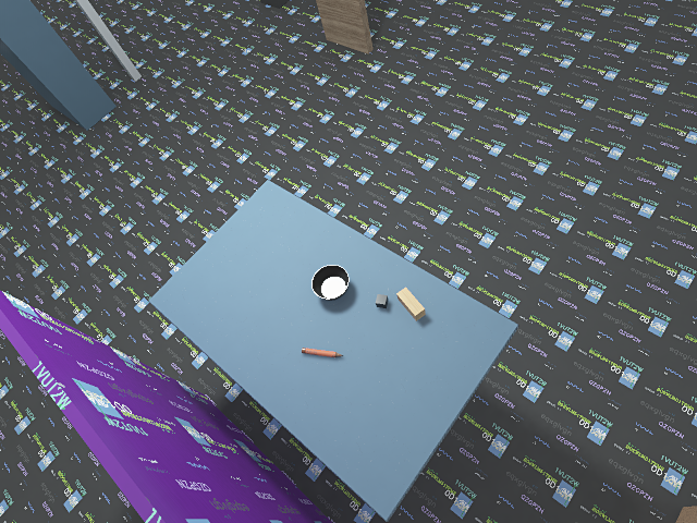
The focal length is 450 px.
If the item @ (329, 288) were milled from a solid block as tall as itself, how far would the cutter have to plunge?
4 cm
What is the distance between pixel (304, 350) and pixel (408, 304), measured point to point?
29 cm
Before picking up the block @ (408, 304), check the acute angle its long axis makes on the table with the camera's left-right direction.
57°
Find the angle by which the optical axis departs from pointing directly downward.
32°
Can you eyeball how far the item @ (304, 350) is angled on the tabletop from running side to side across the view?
11°
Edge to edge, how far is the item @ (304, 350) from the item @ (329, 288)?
13 cm
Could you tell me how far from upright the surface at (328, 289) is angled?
89°
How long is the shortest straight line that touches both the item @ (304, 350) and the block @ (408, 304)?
20 cm
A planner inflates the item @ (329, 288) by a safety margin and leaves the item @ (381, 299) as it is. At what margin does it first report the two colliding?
8 cm
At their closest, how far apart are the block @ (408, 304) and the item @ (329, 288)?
13 cm
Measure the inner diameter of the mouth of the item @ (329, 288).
10 cm
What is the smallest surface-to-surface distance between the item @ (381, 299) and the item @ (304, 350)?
15 cm
